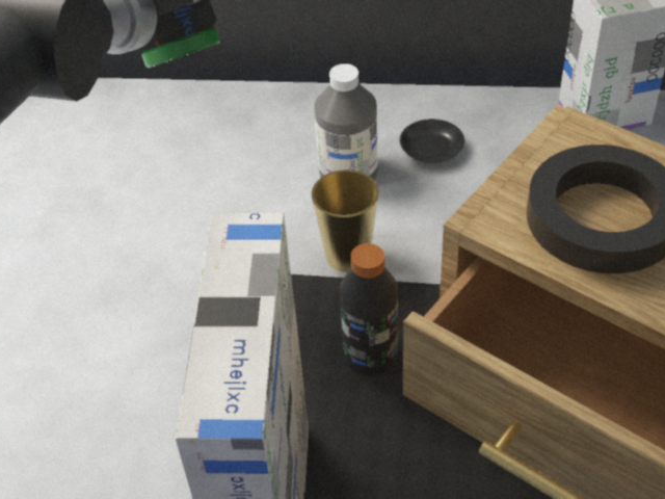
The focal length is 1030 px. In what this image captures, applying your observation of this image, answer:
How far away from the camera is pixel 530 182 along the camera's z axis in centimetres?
79.6

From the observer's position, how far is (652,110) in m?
1.217

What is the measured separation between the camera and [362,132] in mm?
1122

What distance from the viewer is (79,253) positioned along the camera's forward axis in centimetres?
113.5

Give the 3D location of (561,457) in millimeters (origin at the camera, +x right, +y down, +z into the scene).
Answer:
(164, 149, 742)

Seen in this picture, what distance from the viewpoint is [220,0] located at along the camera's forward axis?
4.275ft

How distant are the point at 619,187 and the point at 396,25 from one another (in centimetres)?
55.8

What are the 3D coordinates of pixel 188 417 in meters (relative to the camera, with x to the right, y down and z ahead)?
(-0.089, 0.104, 0.636)

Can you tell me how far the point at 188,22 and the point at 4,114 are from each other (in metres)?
0.271

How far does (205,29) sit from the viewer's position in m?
0.924

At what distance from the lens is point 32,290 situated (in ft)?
3.611

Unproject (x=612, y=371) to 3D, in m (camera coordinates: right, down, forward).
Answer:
(0.226, 0.099, 0.837)

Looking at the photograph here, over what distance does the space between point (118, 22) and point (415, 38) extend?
56.7cm

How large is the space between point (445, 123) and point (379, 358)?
36.6 centimetres

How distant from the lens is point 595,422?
69.6cm

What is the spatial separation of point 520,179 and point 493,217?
0.050m

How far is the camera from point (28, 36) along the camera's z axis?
71.3 cm

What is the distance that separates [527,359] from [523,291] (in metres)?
0.073
